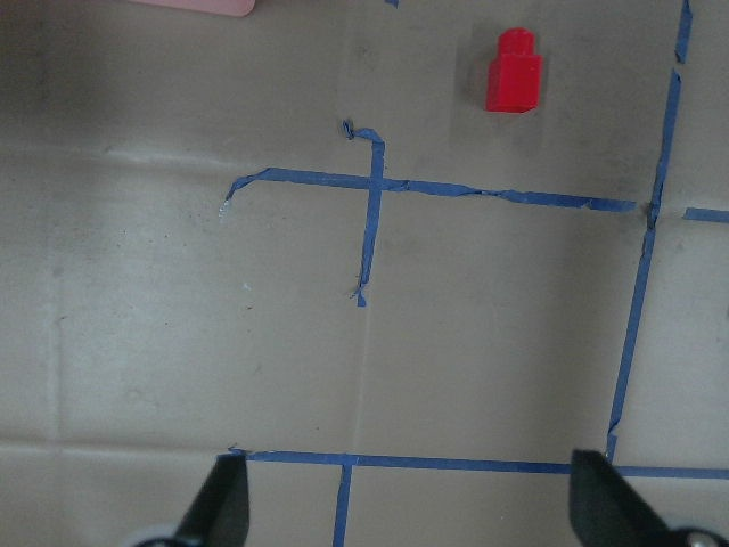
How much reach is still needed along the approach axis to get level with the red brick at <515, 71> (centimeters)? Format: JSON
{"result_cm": 24.9}
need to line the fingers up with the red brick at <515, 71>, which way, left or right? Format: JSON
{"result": "right"}
